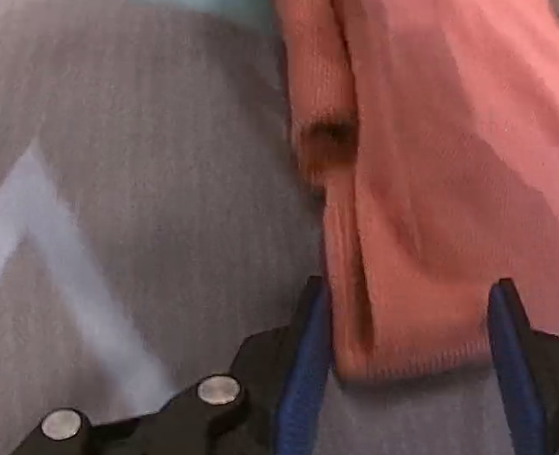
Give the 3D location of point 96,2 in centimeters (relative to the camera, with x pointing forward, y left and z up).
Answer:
(12.3, 5.0, 5.4)

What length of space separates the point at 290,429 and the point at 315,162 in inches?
2.86

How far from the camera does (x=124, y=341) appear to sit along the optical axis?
0.10 m

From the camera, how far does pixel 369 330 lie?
122mm

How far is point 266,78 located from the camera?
0.14 m

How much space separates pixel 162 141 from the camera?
0.389 ft

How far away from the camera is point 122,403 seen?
0.09 m

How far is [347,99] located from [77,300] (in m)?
0.08

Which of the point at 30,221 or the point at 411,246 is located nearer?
the point at 30,221

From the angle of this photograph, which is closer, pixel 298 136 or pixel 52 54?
pixel 52 54

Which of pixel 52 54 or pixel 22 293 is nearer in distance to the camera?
pixel 22 293

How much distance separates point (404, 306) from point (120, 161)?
0.07m

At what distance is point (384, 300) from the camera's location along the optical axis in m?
0.12

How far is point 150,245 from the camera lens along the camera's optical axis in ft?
0.36

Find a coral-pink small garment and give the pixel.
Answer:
(457, 90)

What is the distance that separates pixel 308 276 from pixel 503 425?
0.249 feet

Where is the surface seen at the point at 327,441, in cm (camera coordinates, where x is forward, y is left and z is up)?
(11.1, -0.8, -4.7)

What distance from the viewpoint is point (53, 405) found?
0.09 metres
